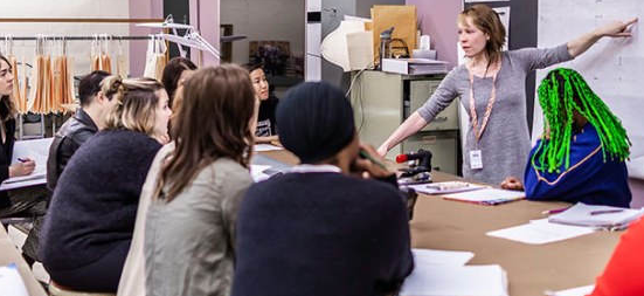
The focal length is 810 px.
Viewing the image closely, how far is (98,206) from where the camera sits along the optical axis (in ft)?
8.19

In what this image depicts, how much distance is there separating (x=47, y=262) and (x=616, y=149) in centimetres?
191

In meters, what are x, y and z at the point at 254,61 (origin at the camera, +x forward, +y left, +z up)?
(6.84, 0.57, 0.73)

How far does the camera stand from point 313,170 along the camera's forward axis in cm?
171

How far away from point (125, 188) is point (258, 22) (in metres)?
4.41

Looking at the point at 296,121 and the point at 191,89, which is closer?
the point at 296,121

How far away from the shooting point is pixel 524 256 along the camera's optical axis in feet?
7.06

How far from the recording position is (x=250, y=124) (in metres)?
2.10

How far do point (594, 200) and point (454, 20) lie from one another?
240cm

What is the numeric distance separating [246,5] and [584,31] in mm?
3780

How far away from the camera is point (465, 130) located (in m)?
4.63

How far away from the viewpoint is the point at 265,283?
65.0 inches

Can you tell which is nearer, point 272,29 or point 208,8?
point 272,29

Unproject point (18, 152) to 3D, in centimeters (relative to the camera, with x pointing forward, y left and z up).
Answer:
(371, 141, -2)

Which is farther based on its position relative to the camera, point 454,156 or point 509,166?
point 454,156

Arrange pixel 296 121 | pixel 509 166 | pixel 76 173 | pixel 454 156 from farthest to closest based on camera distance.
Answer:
pixel 454 156 > pixel 509 166 > pixel 76 173 > pixel 296 121

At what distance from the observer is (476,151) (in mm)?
3675

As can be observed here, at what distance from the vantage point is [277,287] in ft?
5.37

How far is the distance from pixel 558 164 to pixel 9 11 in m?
7.75

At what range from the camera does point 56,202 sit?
2.55 metres

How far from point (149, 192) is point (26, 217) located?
1736 millimetres

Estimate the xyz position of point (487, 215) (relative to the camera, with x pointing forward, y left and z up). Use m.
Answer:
(2.65, -0.54, -0.22)

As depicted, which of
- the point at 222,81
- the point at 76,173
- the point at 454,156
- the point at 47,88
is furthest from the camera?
the point at 47,88
